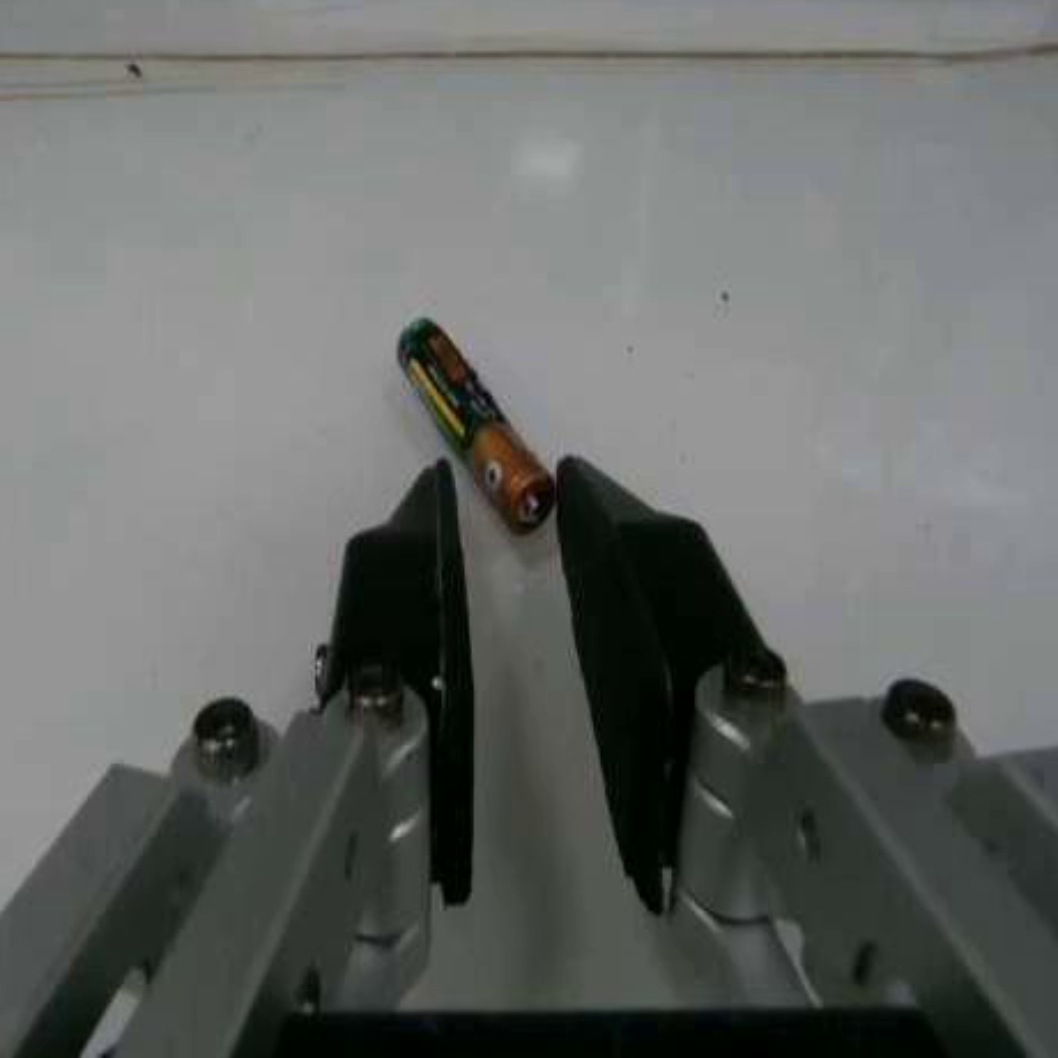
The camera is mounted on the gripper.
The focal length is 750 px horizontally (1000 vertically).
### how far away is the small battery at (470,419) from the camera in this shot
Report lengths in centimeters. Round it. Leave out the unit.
13

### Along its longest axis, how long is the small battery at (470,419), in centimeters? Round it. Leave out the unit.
4

